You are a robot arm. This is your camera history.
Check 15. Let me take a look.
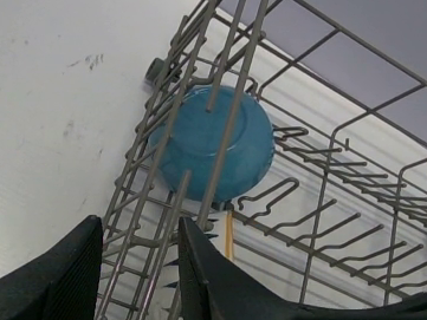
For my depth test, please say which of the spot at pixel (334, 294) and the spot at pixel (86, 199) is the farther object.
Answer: spot at pixel (334, 294)
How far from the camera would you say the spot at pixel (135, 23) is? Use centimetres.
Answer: 52.8
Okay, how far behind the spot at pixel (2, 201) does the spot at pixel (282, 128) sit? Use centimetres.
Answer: 15.4
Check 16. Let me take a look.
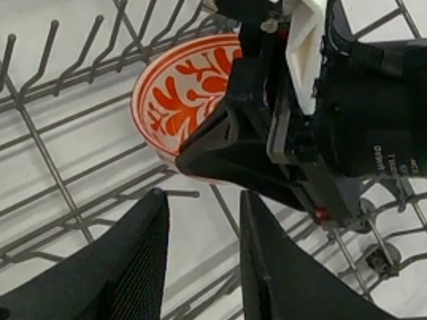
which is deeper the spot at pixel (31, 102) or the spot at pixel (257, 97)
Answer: spot at pixel (31, 102)
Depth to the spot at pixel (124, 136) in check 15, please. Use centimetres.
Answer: 47.6
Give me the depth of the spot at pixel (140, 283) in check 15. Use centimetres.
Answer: 42.6
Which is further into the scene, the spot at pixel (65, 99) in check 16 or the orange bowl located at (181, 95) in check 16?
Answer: spot at pixel (65, 99) in check 16
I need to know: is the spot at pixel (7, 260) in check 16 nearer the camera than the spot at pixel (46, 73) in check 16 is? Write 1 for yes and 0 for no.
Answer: 1
